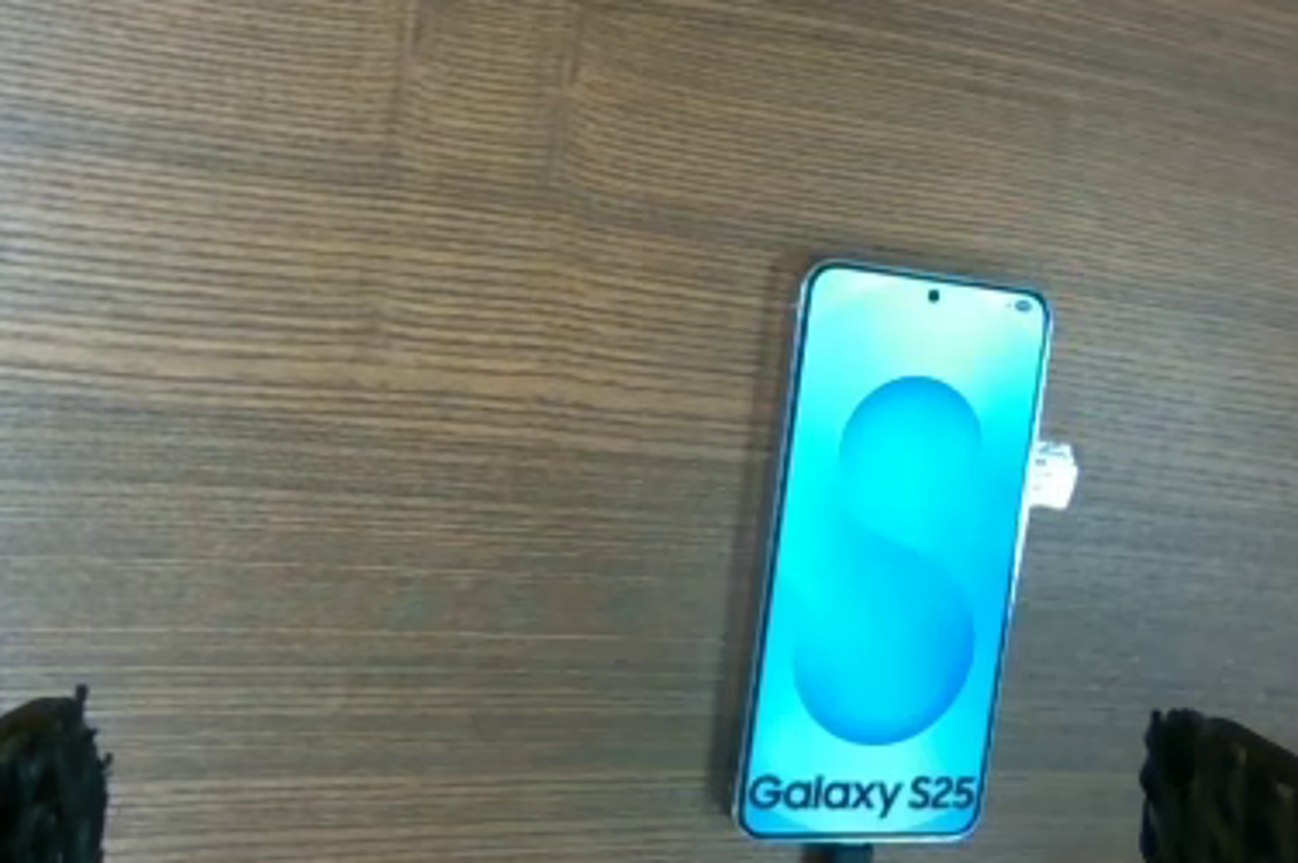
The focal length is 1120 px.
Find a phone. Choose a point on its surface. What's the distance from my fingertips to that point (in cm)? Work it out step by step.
Where the fingertips would meet: pixel (632, 769), depth ≈ 9.5 cm
Phone: pixel (923, 346), depth ≈ 28.0 cm
Ahead = object depth - fingertip depth = 28.0 - 9.5 = 18.5 cm
Right of the fingertips ≈ 7.1 cm
Down from the fingertips ≈ -4.0 cm
Total distance = √(ahead² + right² + down²) = √(18.5² + 7.1² + (-4.0)²) = 20.2 cm
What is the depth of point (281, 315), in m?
0.25
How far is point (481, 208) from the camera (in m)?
0.26
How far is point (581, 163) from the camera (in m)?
0.26
